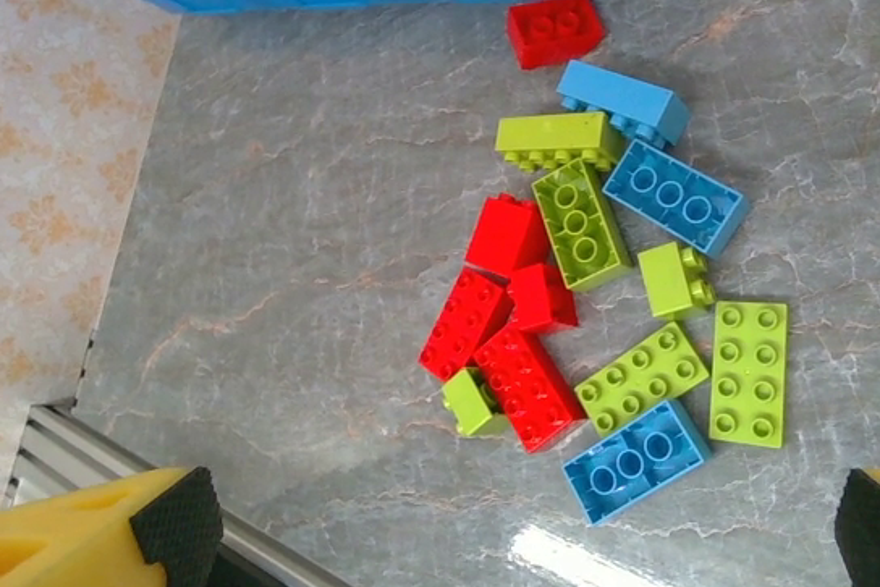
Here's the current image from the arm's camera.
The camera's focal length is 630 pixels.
To set a sponge in the same half of the image as the lime brick at column 749, row 358, should the robot put it in the right or left half?
Right
Poking the red block at column 552, row 31 so it drifts away from the lime brick at column 749, row 358: left or right side, as the camera sees it?
Right
Judged from the camera's view, is the sentence 'the blue brick at column 659, row 447 is not on the gripper's right' true or false?
False
If the items were listed from top to bottom as they appear in the image, would the blue brick at column 659, row 447 come before the lime brick at column 749, row 358?
No
If a marble started at the blue brick at column 659, row 447 and rolled straight toward the left edge of the photo, would it cross the photo's centre line?
Yes
Cropping slivers off the image's upper edge, which object is lost sooner, the red block at column 552, row 31 or the blue brick at column 659, row 447?
The red block
